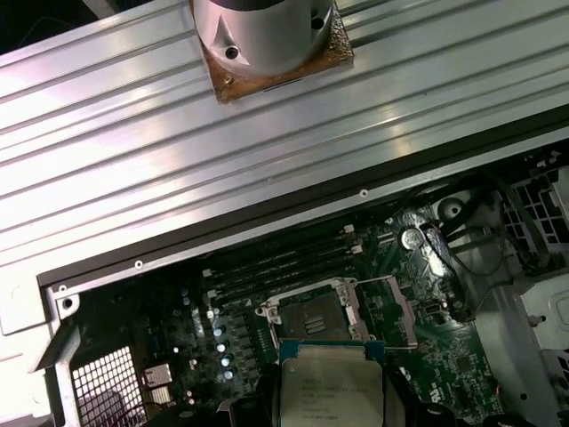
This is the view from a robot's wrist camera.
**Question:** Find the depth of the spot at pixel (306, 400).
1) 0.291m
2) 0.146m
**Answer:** 2) 0.146m

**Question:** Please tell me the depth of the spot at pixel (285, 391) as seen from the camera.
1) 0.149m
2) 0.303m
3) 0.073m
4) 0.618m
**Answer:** 1) 0.149m

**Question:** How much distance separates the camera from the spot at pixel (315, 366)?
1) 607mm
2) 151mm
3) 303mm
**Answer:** 2) 151mm

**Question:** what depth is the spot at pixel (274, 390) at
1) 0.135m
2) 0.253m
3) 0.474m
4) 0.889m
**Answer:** 1) 0.135m

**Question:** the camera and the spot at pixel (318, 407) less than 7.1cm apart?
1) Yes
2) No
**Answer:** 2) No

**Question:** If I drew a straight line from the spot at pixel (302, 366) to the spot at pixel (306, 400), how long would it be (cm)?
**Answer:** 1.4cm

